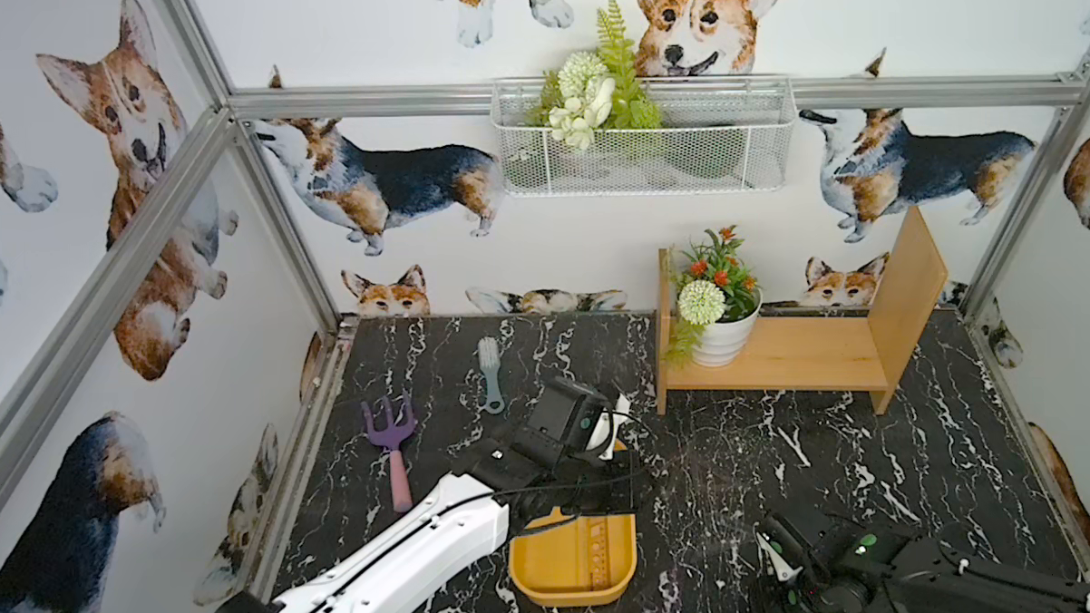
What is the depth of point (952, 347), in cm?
119.0
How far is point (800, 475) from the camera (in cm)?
102.5
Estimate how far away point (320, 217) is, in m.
1.101
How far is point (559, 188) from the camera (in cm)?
91.7
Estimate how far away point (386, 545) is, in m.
0.503
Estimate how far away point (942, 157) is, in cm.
106.0
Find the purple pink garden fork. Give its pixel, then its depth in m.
(393, 431), 1.081 m
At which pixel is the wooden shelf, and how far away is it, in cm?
(785, 353), 107.9 cm
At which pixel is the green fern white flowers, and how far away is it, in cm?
(590, 93), 80.3 cm
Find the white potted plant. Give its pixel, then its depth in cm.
(724, 340), 98.8 cm
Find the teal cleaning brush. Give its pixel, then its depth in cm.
(489, 350), 117.9 cm
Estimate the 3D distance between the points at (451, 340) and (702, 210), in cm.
49.5
